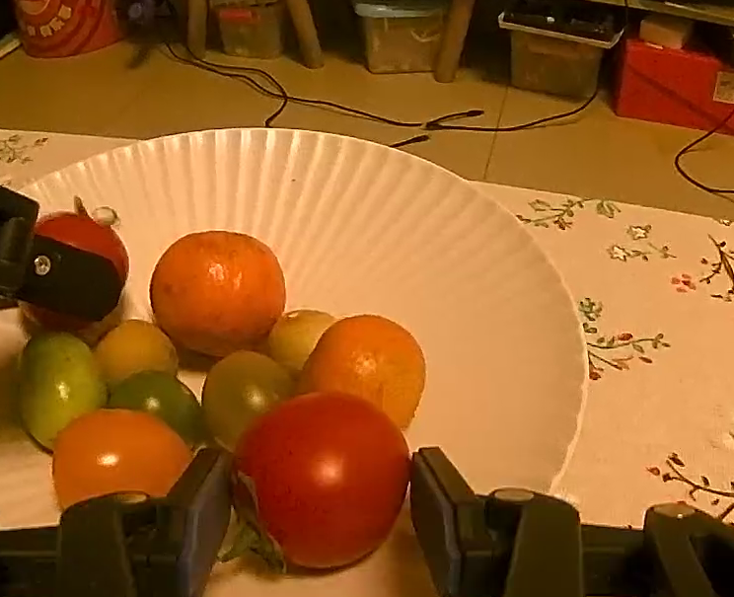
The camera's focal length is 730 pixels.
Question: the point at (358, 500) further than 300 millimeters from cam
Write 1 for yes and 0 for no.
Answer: 0

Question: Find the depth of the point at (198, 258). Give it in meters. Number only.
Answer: 0.218

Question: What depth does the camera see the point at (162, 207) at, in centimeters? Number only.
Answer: 26.3

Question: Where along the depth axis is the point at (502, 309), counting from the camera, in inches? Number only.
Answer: 8.6

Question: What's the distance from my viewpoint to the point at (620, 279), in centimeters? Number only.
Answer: 27.1

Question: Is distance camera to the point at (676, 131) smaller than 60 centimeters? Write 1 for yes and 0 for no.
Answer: 0

